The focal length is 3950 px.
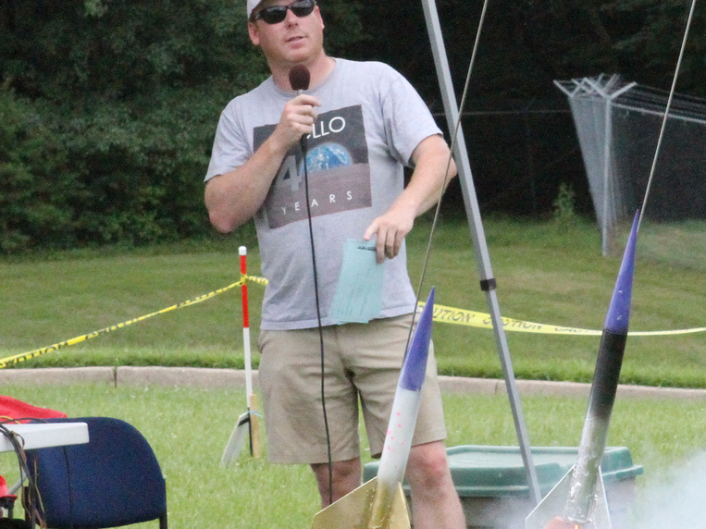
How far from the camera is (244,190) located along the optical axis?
1017 cm

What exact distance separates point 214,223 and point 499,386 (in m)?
17.3

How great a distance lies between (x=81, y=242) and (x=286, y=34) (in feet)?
160

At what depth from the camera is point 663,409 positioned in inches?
945

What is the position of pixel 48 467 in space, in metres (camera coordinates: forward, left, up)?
(12.74, 0.98, -0.65)

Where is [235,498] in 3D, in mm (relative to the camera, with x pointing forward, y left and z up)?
(17084, 505, -1006)

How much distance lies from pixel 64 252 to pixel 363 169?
153ft

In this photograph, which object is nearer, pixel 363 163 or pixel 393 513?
pixel 393 513

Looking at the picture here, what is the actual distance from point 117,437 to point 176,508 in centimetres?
388

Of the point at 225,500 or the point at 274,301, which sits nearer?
the point at 274,301

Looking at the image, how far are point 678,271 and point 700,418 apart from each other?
21910 mm

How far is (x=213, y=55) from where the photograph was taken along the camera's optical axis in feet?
202

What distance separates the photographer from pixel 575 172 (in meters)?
65.9

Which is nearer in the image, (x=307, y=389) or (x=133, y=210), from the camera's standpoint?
(x=307, y=389)

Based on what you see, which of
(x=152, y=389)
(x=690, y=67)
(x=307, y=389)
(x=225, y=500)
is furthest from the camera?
(x=690, y=67)

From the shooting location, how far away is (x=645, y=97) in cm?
5102

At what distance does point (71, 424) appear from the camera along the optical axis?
37.7 ft

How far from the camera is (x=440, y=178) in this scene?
33.1 ft

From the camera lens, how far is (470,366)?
29.1 metres

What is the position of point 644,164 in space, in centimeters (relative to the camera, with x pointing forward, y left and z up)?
(4710, -348, 120)

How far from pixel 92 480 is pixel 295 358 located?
7.60 ft

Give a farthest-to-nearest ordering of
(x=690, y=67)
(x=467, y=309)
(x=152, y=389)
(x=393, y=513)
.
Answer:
(x=690, y=67), (x=467, y=309), (x=152, y=389), (x=393, y=513)

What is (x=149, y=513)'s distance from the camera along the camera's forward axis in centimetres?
1286
